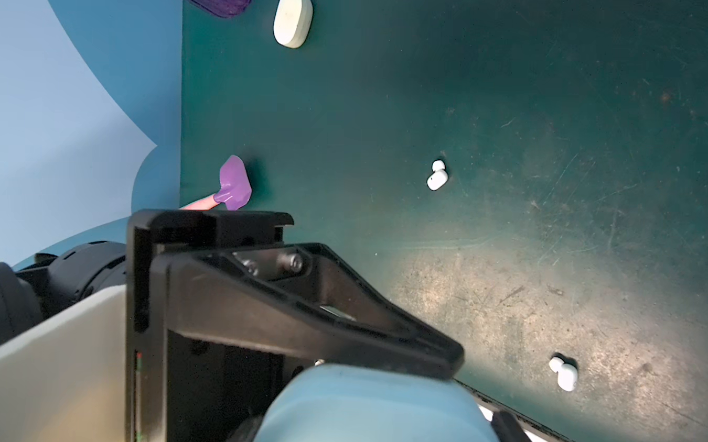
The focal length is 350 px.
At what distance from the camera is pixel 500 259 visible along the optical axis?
0.338 metres

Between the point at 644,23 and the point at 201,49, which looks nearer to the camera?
the point at 644,23

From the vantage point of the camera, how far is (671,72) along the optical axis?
0.257 meters

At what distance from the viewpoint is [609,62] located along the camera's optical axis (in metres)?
0.278

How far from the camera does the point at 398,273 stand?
0.406 metres

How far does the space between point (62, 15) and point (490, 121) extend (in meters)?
0.590

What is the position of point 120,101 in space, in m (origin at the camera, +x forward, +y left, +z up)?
(0.579, 0.373, 0.176)

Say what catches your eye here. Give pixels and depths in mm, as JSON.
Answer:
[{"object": "purple spatula", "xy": [234, 183], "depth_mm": 537}]

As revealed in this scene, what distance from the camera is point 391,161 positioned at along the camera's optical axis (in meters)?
0.398

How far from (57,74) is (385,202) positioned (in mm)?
502

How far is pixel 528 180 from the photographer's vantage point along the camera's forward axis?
0.318 metres

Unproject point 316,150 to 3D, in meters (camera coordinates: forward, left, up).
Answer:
(0.460, 0.048, 0.084)

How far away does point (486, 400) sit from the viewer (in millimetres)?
361

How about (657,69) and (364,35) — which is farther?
(364,35)

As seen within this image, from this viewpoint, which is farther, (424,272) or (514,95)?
(424,272)

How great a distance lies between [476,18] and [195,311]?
34.4 cm

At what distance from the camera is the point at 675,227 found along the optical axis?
26.2 cm

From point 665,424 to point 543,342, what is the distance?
0.332 ft
